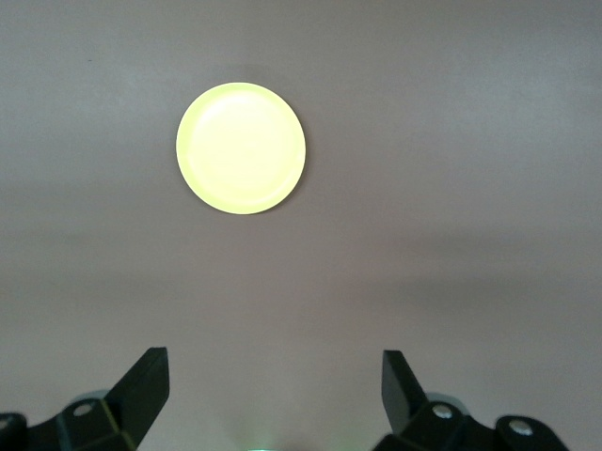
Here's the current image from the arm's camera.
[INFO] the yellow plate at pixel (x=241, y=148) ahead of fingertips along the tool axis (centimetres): 38.6
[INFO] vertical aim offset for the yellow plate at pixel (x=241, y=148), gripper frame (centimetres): up 13.0
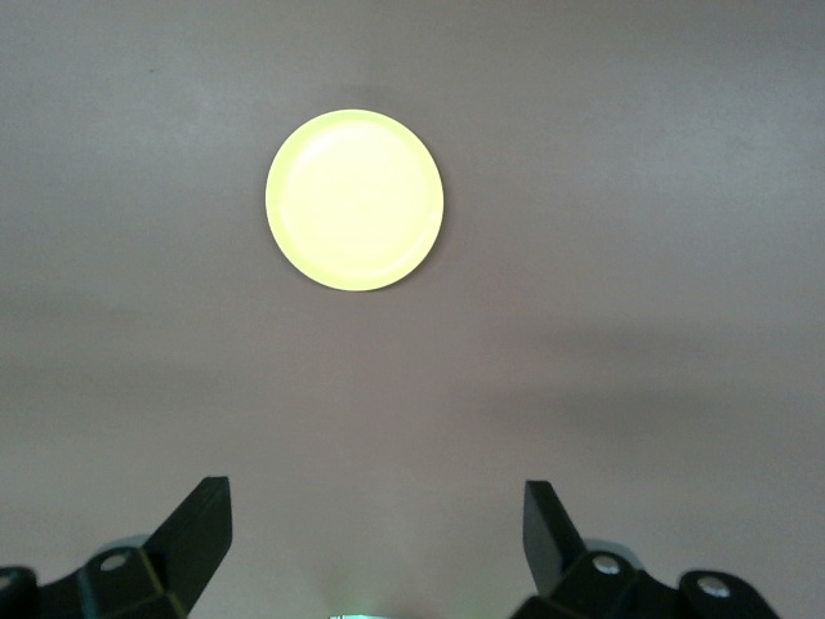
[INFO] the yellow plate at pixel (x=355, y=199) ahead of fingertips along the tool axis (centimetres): 38.5
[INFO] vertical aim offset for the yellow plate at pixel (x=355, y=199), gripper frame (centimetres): up 13.5
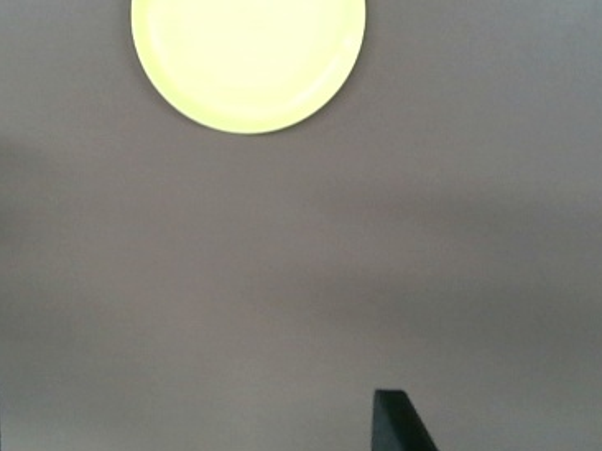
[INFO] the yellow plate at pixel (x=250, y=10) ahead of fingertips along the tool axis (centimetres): 36.9
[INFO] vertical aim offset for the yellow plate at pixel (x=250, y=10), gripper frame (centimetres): up 14.9
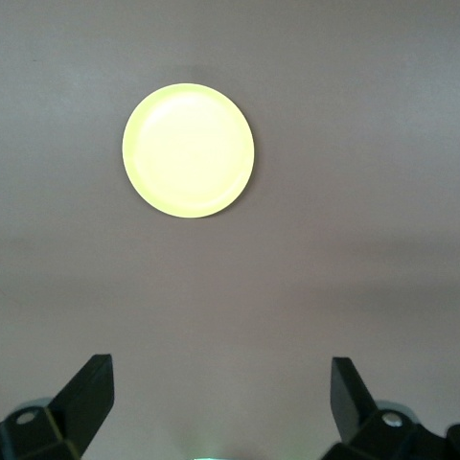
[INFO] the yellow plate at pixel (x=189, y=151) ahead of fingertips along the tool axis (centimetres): 38.6
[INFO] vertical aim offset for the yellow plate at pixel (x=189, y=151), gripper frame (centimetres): up 13.0
